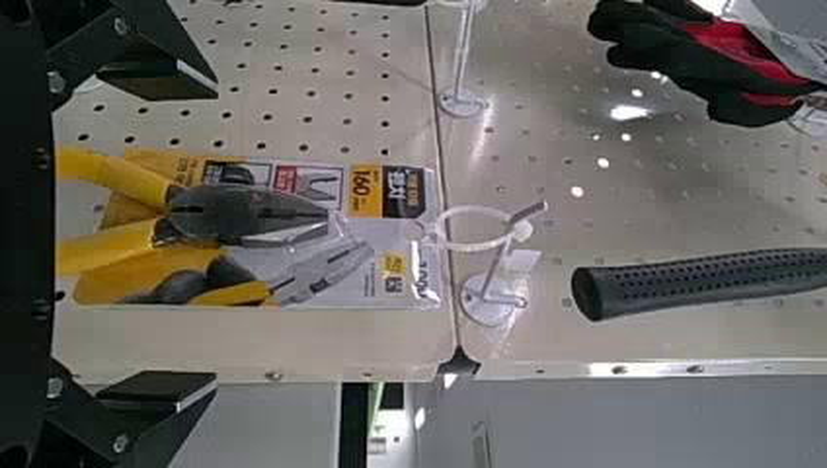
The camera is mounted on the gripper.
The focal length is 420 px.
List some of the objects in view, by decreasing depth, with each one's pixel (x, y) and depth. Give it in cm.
1. black and red glove: [742, 82], 27.8 cm
2. clear plastic hook: [486, 299], 24.8 cm
3. black perforated rubber grip: [601, 293], 17.3 cm
4. yellow handled pliers: [227, 213], 16.0 cm

